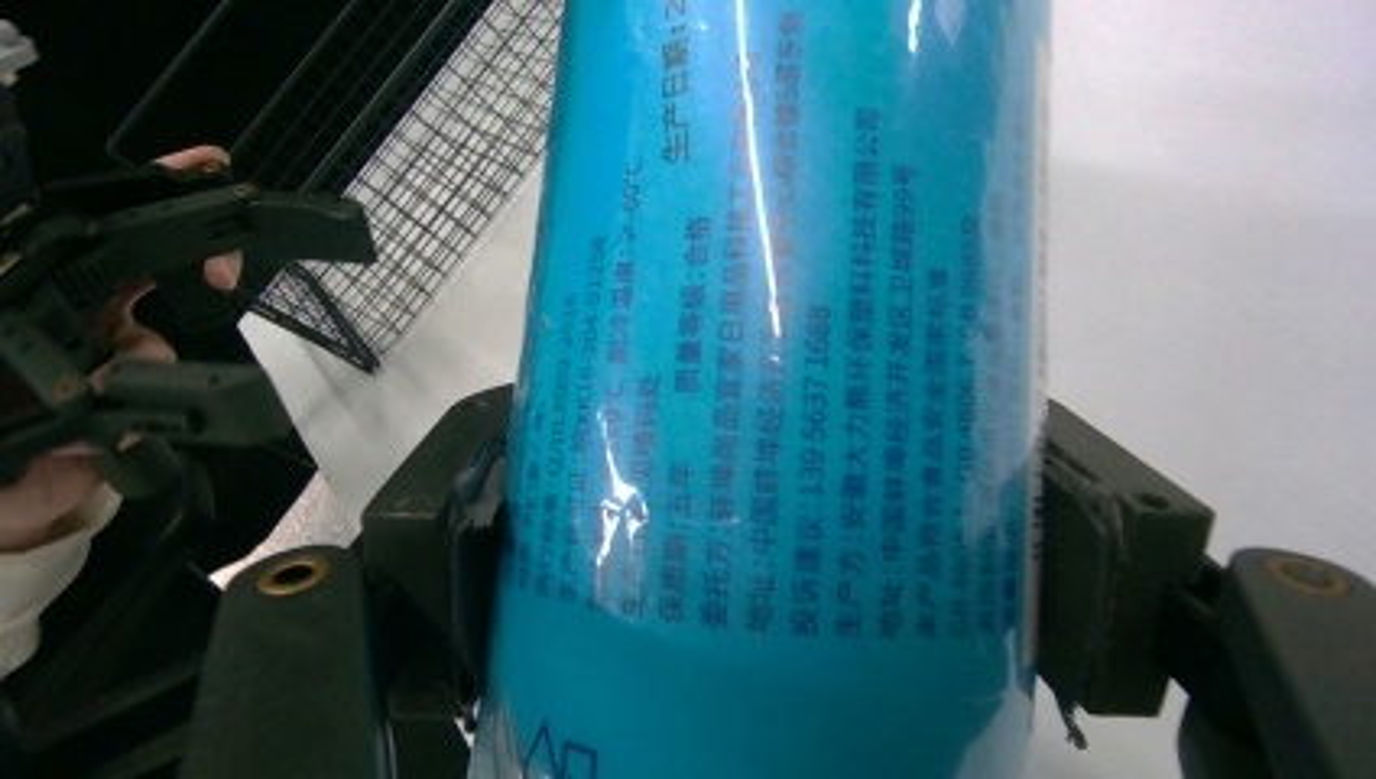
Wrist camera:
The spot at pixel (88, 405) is one hundred twenty-seven millimetres above the table.
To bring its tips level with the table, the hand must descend ninety-five millimetres.
